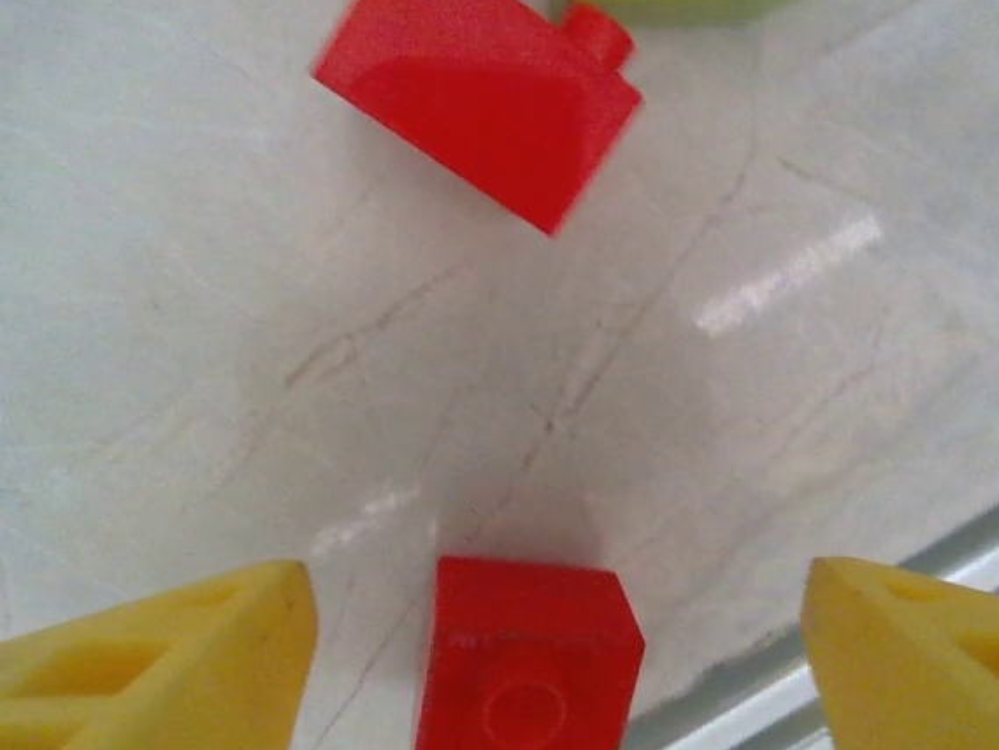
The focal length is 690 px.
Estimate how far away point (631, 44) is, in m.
0.08
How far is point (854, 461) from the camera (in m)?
0.13
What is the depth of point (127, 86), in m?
0.10
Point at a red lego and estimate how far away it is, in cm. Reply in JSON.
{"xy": [527, 677], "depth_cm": 10.2}
